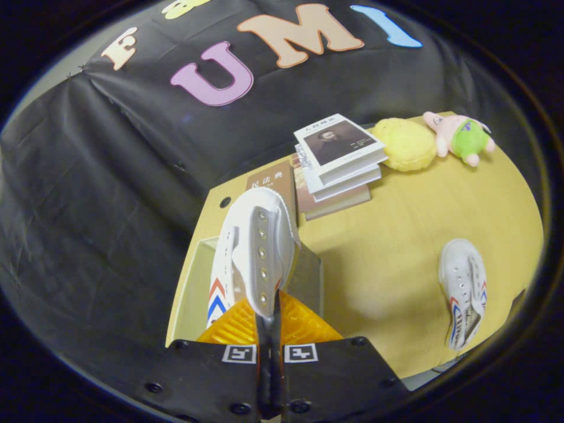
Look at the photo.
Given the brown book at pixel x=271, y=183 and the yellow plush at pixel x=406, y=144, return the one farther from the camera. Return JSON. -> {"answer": "brown book"}
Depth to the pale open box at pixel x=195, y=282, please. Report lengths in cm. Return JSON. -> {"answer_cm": 30.5}
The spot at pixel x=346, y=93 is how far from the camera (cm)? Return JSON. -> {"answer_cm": 56.3}
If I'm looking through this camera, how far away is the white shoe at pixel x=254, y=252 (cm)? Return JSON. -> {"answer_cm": 12.4}
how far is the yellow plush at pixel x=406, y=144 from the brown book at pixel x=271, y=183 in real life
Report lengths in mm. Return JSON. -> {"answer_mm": 401}
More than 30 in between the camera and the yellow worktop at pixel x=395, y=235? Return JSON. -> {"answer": false}
